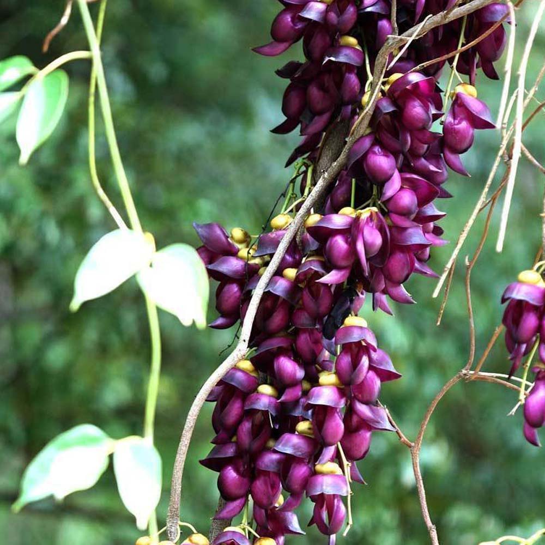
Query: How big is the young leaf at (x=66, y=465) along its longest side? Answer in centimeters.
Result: At its longest, the young leaf at (x=66, y=465) measures roughly 7.4 cm.
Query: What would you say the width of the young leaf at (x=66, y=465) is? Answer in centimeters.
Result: The physical width of the young leaf at (x=66, y=465) comes out to 3.7 cm.
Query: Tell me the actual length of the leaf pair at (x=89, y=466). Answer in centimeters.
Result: The maximum extent of the leaf pair at (x=89, y=466) is roughly 8.4 cm.
